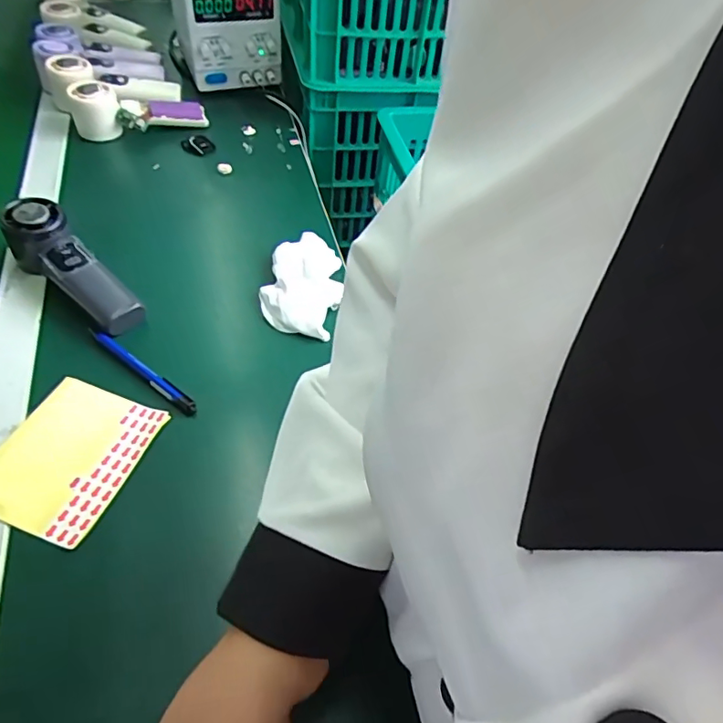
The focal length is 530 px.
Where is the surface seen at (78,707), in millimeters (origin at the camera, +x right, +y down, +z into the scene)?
(-169, 206, 319)

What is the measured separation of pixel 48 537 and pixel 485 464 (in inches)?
14.32

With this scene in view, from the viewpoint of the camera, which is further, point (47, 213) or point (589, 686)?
point (47, 213)

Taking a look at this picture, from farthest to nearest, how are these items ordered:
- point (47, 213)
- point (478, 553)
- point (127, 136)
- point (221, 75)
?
point (221, 75)
point (127, 136)
point (47, 213)
point (478, 553)

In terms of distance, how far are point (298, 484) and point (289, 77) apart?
843 mm

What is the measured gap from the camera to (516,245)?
134 millimetres

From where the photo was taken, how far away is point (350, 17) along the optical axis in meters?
0.670

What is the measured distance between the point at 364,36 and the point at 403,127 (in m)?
0.118

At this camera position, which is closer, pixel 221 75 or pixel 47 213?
pixel 47 213

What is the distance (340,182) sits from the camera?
2.762ft

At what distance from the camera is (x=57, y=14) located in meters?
0.810

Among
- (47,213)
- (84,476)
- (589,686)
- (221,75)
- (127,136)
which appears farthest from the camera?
(221,75)

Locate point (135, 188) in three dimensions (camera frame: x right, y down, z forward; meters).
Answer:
(-0.270, -0.207, 0.640)

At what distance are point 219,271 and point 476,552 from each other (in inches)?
21.19

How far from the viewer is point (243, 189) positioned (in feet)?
2.189

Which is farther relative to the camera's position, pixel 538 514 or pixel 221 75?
pixel 221 75

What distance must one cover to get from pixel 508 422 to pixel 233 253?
54.3cm

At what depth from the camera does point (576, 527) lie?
114 millimetres

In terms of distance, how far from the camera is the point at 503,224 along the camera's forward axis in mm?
136

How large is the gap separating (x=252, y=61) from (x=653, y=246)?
0.805 metres

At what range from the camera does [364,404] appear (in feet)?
0.873

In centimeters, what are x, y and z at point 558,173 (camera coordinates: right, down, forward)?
(4.9, -4.7, 13.3)

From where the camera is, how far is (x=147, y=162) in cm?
66.7
